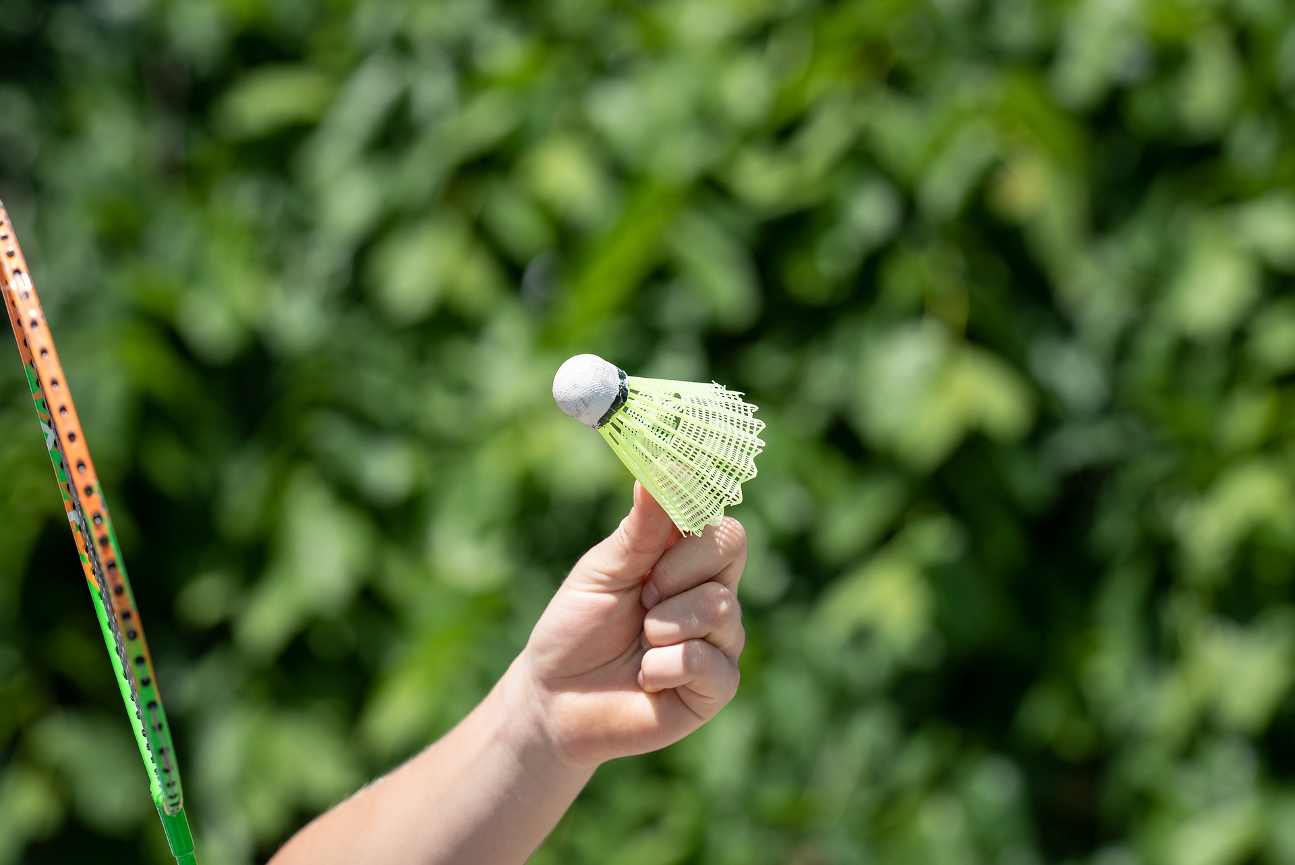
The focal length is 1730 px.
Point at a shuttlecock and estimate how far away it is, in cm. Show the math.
Pixel: (667, 435)
Edges: (558, 368), (742, 482)
Apparent size = sqrt((742 - 558)^2 + (482 - 368)^2) = 216 px
Physical size ≈ 8.0 cm
Distance = focal length * physical size / apparent size = 1730 * 8.0 / 216 = 64.1 cm
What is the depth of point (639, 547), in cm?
65.4
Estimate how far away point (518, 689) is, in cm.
70.1
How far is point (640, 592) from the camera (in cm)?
68.8
